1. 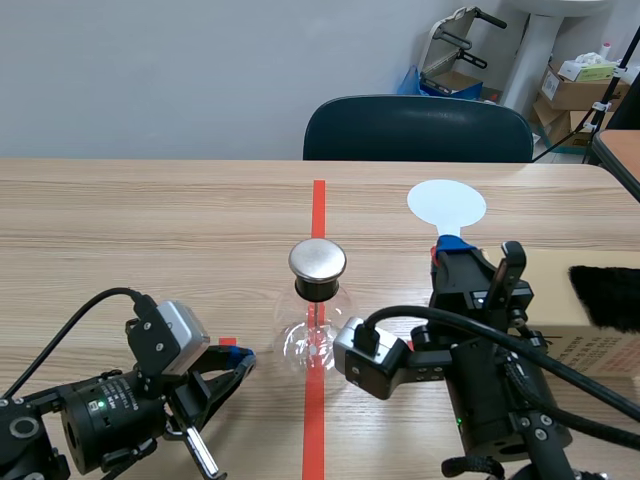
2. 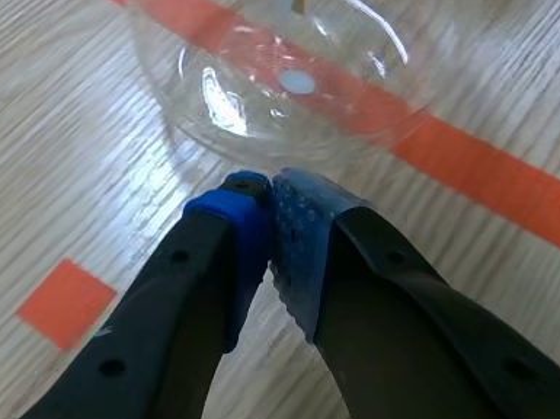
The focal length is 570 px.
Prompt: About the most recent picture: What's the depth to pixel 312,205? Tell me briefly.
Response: Estimated at 13.4 cm.

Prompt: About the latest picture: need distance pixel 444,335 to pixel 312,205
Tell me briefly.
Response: Roughly 4.9 cm.

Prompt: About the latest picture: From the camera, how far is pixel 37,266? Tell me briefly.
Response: I'd say 15.6 cm.

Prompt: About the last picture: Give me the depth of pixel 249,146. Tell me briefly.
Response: Somewhere near 17.3 cm.

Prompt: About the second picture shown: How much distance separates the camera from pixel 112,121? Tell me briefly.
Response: Close to 17.9 cm.

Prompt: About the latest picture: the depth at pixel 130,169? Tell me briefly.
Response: Approximately 17.1 cm.

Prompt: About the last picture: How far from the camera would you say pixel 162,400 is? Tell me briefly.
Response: Around 8.2 cm.

